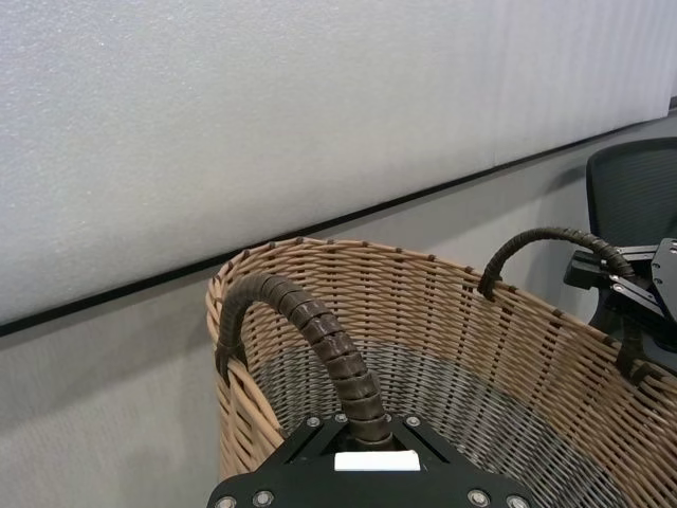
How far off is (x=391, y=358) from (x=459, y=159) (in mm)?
426

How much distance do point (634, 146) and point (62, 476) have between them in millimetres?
1422

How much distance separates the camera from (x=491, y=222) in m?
0.930

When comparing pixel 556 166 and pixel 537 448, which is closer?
pixel 537 448

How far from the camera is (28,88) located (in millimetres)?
336

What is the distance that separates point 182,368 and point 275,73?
0.380 meters

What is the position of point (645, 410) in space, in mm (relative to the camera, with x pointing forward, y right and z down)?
(311, 236, 115)

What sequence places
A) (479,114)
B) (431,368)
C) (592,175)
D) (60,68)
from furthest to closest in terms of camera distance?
(592,175) → (479,114) → (431,368) → (60,68)

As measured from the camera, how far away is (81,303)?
0.408 meters

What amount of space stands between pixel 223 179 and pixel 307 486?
0.411m

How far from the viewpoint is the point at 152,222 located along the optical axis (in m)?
0.434

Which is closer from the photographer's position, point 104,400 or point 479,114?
point 104,400

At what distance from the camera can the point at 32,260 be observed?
374mm

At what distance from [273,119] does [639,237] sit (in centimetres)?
108.9

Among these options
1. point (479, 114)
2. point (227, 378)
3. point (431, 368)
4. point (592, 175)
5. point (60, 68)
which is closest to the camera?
point (227, 378)

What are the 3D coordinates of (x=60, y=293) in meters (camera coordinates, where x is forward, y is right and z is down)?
(0.397, -0.263, 0.034)

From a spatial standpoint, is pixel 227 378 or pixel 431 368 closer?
pixel 227 378

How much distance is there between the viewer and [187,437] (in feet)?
1.871

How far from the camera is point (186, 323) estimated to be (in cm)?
51.7

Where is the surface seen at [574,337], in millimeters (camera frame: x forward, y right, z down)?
(358, 209, 68)

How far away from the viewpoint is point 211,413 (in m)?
0.583

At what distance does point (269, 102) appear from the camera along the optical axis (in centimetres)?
47.6

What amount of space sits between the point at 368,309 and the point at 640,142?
1117 millimetres
